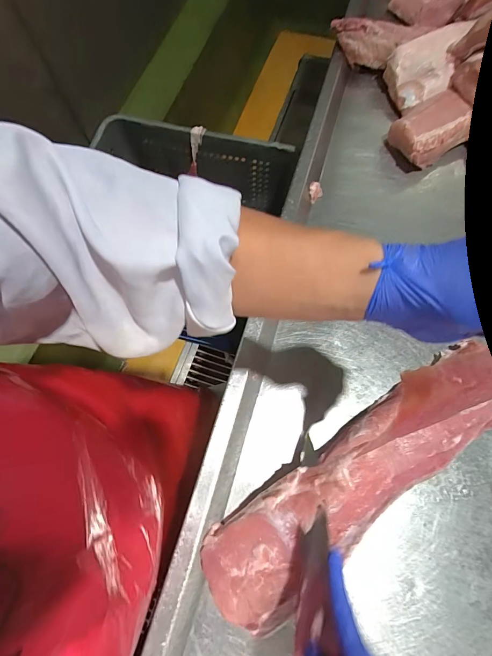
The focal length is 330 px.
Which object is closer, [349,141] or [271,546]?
[271,546]

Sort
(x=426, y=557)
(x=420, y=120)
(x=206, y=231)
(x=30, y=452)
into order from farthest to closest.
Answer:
(x=420, y=120), (x=426, y=557), (x=30, y=452), (x=206, y=231)

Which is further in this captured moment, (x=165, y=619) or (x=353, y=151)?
(x=353, y=151)

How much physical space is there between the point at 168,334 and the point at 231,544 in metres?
0.303

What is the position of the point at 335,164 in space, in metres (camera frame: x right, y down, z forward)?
(0.182, -0.332, 0.662)

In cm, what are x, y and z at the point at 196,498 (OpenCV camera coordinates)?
(-6.8, 23.2, 44.5)

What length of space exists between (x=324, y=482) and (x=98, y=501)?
0.236 metres

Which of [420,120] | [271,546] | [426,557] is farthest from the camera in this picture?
[420,120]

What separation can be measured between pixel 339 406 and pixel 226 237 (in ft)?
1.301

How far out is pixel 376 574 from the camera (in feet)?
1.428

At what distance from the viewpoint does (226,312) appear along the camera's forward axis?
234 mm

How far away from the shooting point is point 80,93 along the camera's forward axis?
3.394 feet

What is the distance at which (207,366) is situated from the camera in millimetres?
1395

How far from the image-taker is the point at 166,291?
0.235 metres

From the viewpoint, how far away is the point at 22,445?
211 millimetres

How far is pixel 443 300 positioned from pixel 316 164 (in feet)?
1.829

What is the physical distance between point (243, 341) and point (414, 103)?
2.160 ft

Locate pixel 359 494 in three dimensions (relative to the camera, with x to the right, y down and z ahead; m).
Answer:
(0.140, 0.206, 0.404)

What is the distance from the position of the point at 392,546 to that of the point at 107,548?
38.0 cm

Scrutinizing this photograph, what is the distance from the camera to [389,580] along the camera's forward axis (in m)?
0.431

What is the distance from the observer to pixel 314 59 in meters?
1.984

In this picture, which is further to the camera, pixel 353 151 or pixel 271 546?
pixel 353 151

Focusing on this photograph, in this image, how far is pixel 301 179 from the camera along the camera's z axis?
63.1cm
